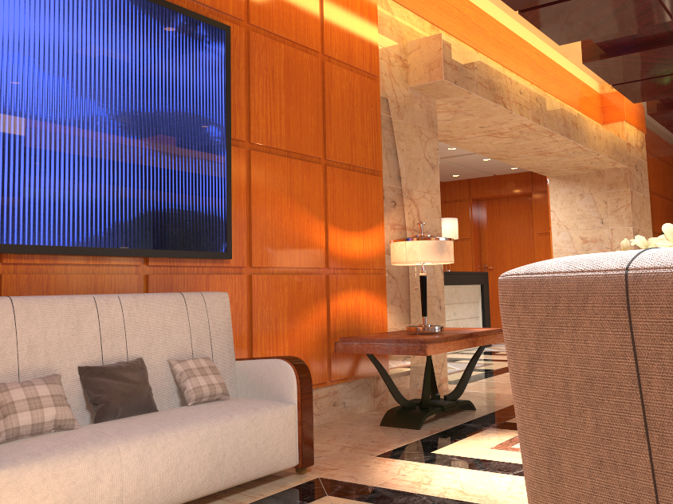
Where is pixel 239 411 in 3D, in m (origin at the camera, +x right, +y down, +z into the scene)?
(-0.45, 0.74, 3.38)

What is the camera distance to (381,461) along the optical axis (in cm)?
390

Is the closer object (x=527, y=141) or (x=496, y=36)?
(x=496, y=36)

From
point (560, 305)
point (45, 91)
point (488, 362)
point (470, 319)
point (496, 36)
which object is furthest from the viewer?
point (470, 319)

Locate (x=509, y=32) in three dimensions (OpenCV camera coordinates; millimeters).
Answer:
(2080, -2638, 8274)

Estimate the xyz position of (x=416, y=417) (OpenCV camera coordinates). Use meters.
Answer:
(0.54, 1.11, 4.80)

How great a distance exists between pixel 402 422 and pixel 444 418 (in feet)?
1.41

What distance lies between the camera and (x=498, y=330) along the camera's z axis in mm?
5380

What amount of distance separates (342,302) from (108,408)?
94.8 inches

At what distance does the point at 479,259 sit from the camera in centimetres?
1421

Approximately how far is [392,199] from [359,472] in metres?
2.79

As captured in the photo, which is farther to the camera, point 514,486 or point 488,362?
point 488,362

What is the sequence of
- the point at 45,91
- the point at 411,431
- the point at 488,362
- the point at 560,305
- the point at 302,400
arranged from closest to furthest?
1. the point at 560,305
2. the point at 45,91
3. the point at 302,400
4. the point at 411,431
5. the point at 488,362

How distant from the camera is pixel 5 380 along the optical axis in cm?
287

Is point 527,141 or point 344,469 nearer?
point 344,469

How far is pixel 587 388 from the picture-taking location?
82 cm

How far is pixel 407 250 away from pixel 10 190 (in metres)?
2.58

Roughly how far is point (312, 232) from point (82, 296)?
2018 mm

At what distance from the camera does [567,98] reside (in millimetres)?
9855

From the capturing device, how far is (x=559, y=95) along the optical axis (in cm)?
958

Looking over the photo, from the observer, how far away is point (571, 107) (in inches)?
395

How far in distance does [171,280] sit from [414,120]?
10.4 ft

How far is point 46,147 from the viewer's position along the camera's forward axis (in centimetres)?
333
